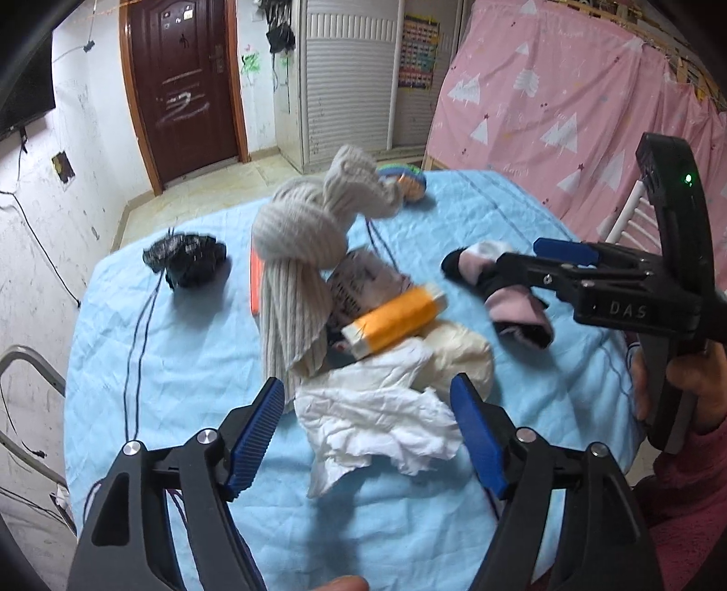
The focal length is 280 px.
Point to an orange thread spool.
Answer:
(395, 321)

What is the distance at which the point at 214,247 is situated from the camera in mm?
191

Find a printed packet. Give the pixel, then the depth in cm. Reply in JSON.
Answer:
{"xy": [364, 282], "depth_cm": 15.8}

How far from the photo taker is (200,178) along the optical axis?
186.3cm

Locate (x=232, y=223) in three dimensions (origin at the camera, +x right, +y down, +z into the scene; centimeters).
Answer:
(-13.2, -8.6, 24.6)

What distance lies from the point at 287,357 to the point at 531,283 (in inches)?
5.55

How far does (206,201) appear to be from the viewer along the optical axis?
163.5 centimetres

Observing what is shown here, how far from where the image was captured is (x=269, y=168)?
1.928 m

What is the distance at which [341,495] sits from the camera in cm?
11.7

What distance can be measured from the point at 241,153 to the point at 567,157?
2.359 m

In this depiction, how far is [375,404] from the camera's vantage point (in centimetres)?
12.0

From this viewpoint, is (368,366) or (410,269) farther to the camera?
(410,269)

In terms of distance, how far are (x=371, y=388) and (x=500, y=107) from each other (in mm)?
1600

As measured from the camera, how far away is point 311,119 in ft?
5.043

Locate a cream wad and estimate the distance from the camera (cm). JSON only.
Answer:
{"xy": [459, 359], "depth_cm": 13.3}

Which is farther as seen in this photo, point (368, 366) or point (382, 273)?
point (382, 273)

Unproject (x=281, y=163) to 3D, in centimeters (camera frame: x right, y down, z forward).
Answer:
(-67.8, -119.3, 198.3)

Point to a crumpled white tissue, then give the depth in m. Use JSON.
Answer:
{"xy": [377, 423], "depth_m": 0.119}

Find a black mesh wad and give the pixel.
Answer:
(186,259)

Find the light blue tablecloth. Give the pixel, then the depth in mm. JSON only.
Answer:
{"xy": [182, 364], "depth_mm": 154}

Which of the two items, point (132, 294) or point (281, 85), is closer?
point (132, 294)

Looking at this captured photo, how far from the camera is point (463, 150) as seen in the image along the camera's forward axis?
1.353 metres

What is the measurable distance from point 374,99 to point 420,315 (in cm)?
212.9
